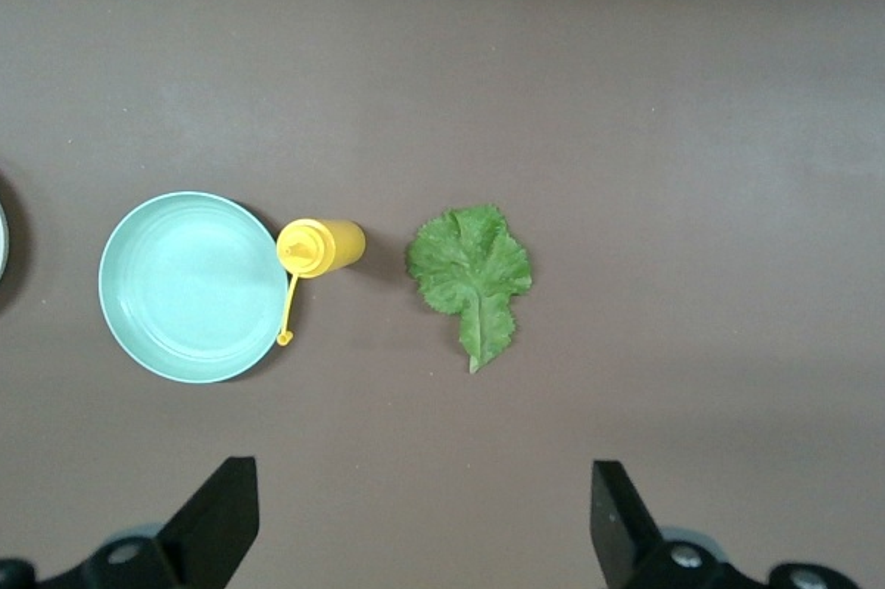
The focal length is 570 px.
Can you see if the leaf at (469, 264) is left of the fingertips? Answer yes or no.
no
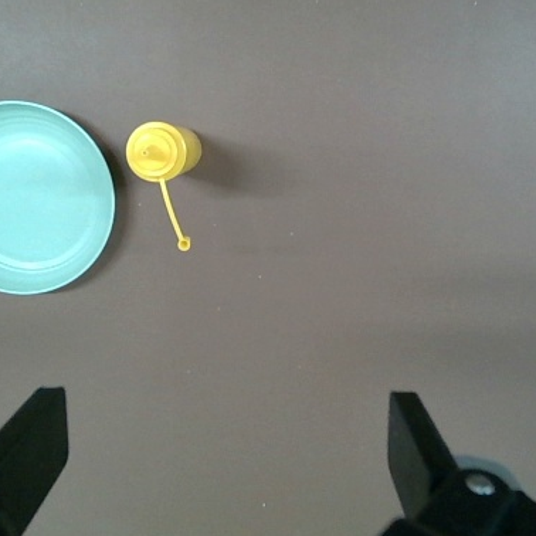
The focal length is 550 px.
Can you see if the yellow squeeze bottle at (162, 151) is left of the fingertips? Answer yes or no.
yes
